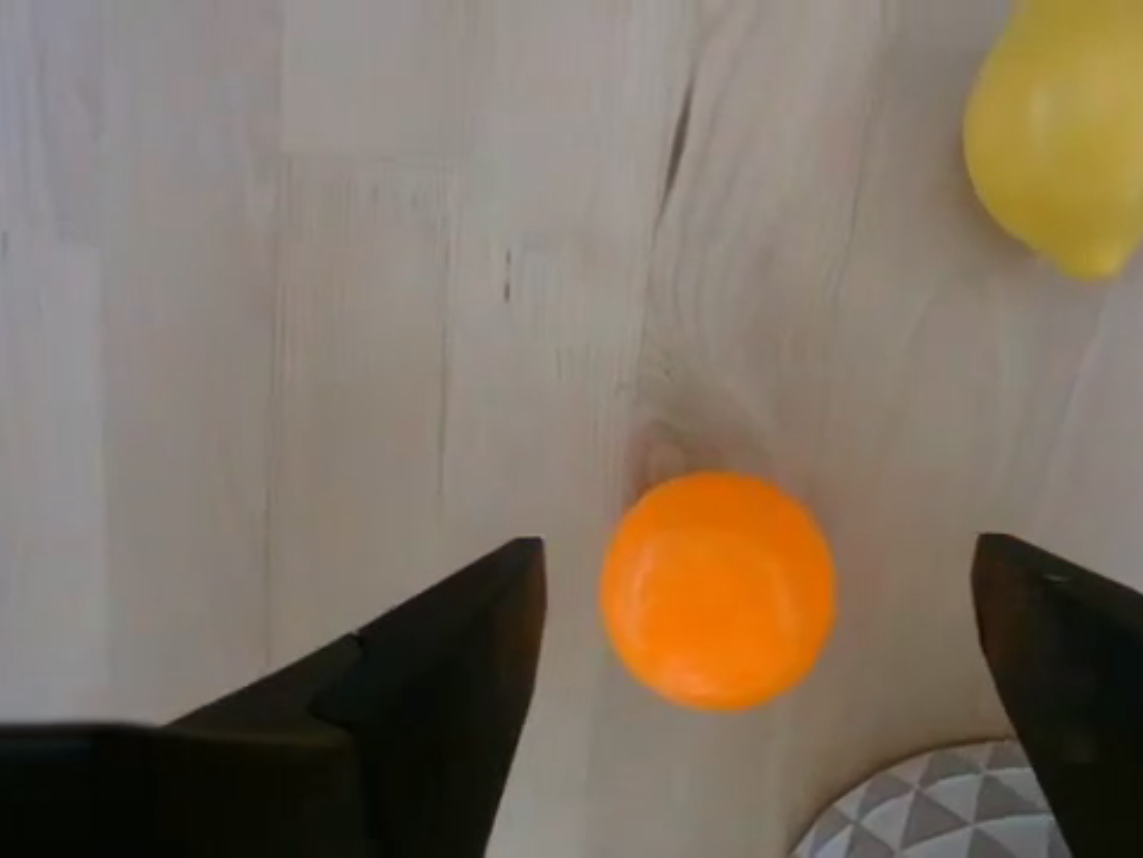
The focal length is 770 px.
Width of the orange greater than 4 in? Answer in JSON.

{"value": false}

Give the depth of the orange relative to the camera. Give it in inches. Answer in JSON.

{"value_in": 6.0}

